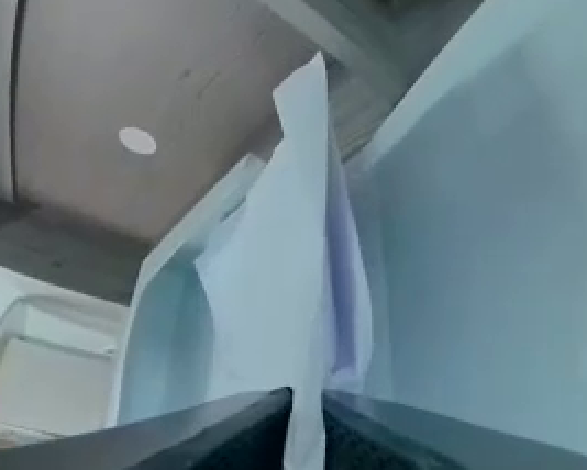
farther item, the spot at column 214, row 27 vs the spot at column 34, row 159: The spot at column 34, row 159.
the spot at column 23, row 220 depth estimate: 522 millimeters.
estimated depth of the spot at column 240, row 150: 397 millimeters.
